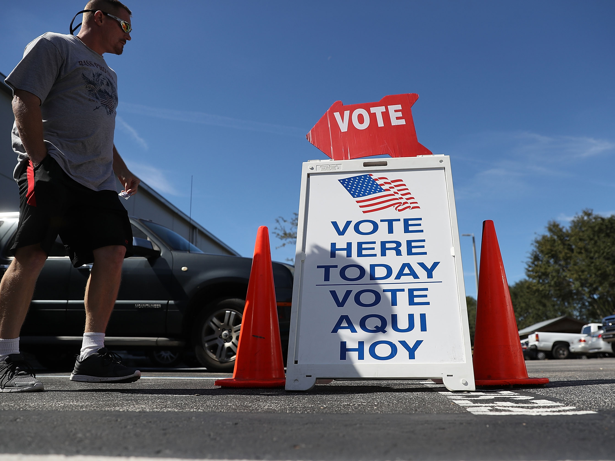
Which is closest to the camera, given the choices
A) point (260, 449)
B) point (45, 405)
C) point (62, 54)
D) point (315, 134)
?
point (260, 449)

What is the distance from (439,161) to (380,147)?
0.41 meters

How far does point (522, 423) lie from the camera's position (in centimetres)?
146

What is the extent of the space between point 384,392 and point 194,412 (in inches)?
47.3

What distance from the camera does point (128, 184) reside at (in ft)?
11.0

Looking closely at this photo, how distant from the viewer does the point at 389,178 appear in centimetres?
310

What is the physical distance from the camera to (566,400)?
204 cm

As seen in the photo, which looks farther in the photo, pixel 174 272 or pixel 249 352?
pixel 174 272

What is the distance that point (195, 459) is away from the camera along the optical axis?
105 cm

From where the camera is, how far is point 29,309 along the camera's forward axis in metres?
5.03

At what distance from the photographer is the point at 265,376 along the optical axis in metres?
3.07

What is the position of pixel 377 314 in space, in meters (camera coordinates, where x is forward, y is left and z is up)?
(2.75, -0.40, -0.47)

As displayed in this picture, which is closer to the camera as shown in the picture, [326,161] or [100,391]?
[100,391]

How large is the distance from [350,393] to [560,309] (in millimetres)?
39314

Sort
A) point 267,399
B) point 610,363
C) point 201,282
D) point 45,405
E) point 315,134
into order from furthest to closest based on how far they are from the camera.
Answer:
1. point 610,363
2. point 201,282
3. point 315,134
4. point 267,399
5. point 45,405

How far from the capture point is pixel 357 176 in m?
3.16

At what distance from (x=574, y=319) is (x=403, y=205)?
137 feet

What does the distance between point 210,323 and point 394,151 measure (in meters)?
2.86

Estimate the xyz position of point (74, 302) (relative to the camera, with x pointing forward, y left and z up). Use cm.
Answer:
(531, 252, -78)

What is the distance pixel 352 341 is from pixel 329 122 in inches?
59.4

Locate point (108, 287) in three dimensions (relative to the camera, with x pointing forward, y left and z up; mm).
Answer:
(2859, 1163, -332)

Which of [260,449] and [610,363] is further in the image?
[610,363]

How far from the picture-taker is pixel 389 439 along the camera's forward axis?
125 centimetres
